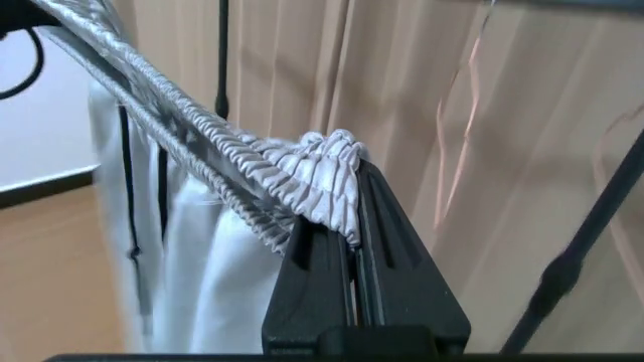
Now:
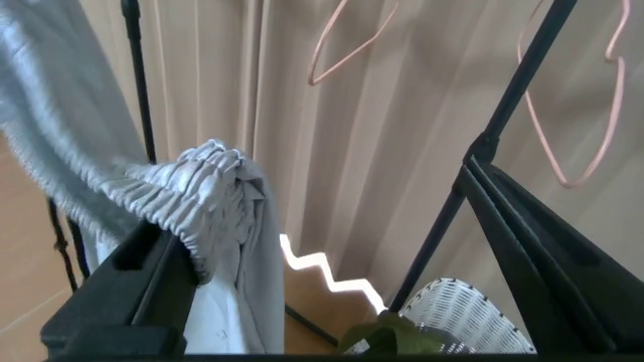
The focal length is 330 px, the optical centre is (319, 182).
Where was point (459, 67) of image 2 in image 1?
[527, 165]
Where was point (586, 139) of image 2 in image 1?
out of view
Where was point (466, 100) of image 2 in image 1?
[536, 196]
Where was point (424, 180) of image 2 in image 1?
[489, 272]
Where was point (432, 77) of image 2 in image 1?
[498, 172]
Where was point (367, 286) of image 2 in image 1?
out of view
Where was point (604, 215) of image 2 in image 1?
out of view
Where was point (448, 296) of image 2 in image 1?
out of view
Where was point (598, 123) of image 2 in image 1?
out of view
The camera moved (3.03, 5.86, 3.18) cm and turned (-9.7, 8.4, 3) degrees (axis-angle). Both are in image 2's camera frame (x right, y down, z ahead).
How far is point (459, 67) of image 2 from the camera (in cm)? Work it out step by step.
Match in image 1: (527, 165)
Lens distortion: small
With the camera's turn undone = (527, 165) rotated by (9.7, -8.4, -3) degrees = (466, 102)
Shift in y = 102 − 67 = 35 px
Pixels from centre = 102 − 182 = -80 px
Depth = (focal length × move down − pixels from centre × move ahead) / shift = (330 × 5.86 − (-80) × 3.18) / 35 = (1933.8 − (-254.4)) / 35 = 2188.2 / 35 = 62.5 cm
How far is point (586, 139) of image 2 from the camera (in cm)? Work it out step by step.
Match in image 1: out of view, so can't triangulate
Estimated depth ≈ 59.5 cm
